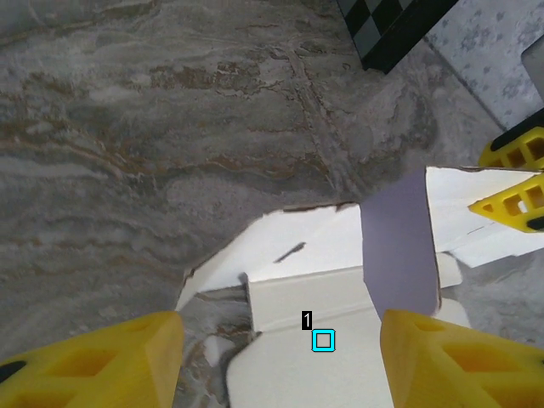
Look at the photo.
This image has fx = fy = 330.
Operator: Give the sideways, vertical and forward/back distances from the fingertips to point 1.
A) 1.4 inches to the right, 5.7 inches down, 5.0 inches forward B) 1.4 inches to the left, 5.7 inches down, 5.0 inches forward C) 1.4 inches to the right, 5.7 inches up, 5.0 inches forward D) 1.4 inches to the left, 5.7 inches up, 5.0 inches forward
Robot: A) 1.4 inches to the right, 5.7 inches down, 5.0 inches forward
